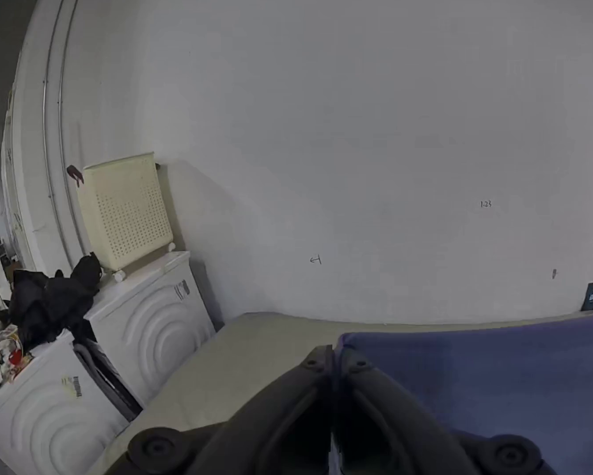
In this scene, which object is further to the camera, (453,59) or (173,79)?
(173,79)

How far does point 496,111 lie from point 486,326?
792mm

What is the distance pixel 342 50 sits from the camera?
0.687 metres

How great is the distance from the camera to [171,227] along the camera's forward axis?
1.277 m

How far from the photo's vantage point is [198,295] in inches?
45.61

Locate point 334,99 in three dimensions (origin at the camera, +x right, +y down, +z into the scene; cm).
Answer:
(11.4, -46.8, 76.0)

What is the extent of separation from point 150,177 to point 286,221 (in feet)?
2.310

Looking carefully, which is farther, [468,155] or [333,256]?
[333,256]

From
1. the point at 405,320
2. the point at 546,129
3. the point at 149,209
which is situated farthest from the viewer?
the point at 149,209

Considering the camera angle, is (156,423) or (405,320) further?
(405,320)

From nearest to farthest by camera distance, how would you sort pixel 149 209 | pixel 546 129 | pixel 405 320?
pixel 546 129 → pixel 405 320 → pixel 149 209

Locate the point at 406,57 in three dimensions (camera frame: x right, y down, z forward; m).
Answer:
(0.326, -0.587, 0.615)

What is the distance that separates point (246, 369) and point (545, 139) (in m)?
1.312

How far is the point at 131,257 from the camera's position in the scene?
3.185 feet

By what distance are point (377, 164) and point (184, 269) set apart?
0.934 metres

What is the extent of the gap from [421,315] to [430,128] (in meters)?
0.701

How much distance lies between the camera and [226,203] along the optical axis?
1.081m

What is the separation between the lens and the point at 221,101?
92.9 centimetres

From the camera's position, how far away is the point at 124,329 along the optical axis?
76.6 centimetres

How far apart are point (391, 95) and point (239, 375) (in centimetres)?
106.3

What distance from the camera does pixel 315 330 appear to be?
973mm

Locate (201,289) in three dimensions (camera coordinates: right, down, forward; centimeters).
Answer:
(-54.2, 28.5, 134.4)

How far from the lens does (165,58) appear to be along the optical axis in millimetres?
967
